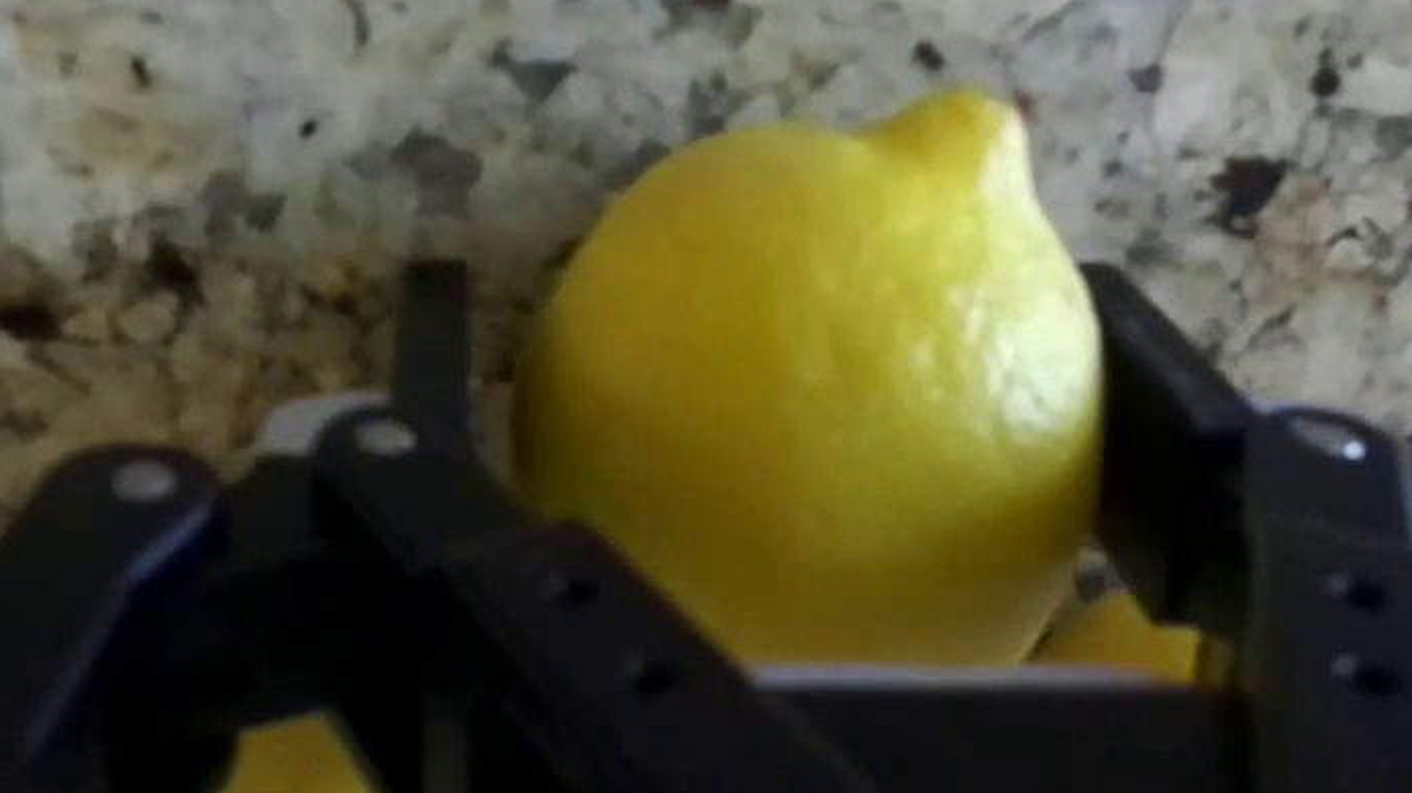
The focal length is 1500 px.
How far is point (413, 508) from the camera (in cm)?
11.1
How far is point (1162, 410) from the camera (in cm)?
13.9
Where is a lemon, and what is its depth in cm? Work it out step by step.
Location: (804, 400)
Opposite edges: (517, 377), (1100, 377)
Apparent size = 1100 - 517 = 583 px
Physical size: about 5.5 cm
Distance = focal length * physical size / apparent size = 1500 * 5.5 / 583 = 14.2 cm
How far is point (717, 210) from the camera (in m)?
0.141
